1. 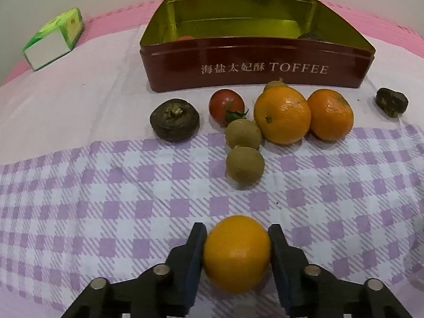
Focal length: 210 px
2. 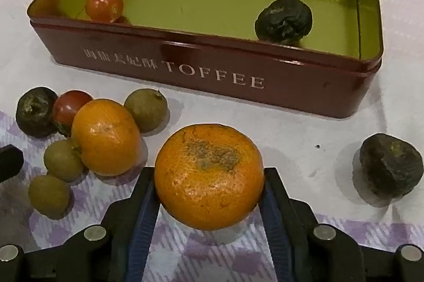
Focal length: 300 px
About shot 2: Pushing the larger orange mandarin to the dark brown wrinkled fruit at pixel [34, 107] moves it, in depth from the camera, farther
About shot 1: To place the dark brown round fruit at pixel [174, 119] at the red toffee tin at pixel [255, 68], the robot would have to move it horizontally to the right in the image.
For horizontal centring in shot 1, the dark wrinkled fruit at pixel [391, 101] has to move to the left.
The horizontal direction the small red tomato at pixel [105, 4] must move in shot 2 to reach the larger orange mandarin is right.
